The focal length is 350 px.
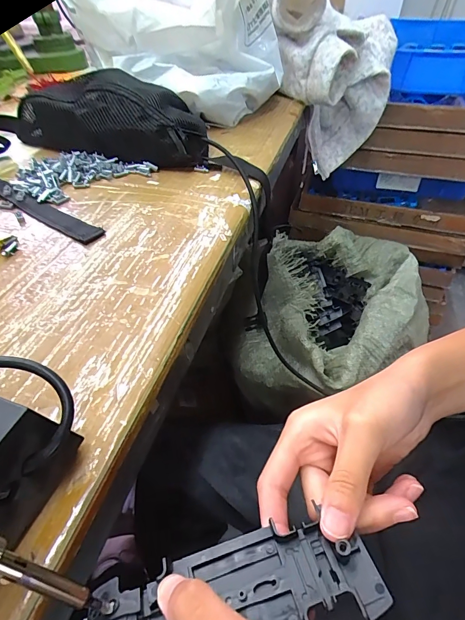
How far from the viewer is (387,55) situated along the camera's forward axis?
722 millimetres

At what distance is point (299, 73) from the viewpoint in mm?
649

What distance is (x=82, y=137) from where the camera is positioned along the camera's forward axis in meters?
0.465

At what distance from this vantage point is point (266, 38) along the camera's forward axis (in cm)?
63.5

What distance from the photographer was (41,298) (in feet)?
0.958

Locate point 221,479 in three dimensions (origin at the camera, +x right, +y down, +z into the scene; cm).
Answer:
(-1.5, 22.6, 47.2)

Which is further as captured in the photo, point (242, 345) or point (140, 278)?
point (242, 345)

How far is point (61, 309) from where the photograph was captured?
285 mm

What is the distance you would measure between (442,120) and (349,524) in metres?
0.873

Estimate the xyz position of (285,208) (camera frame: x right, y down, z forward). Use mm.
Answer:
(147, -283, 987)

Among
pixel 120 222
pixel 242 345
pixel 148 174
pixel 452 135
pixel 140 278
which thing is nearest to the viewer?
pixel 140 278

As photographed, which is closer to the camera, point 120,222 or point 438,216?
point 120,222

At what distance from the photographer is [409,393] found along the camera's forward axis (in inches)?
7.96

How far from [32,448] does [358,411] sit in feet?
0.546

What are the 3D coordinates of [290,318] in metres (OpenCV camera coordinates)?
(0.092, 0.013, 0.560)

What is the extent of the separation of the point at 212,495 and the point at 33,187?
1.459 feet

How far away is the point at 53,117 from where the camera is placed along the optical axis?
0.485 metres

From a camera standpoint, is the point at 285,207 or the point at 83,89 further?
the point at 285,207

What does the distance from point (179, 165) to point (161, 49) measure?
0.859 ft

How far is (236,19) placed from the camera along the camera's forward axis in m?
0.600

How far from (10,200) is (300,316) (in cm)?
41.9

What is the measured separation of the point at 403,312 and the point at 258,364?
0.248m

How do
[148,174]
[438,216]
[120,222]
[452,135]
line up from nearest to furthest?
[120,222], [148,174], [452,135], [438,216]
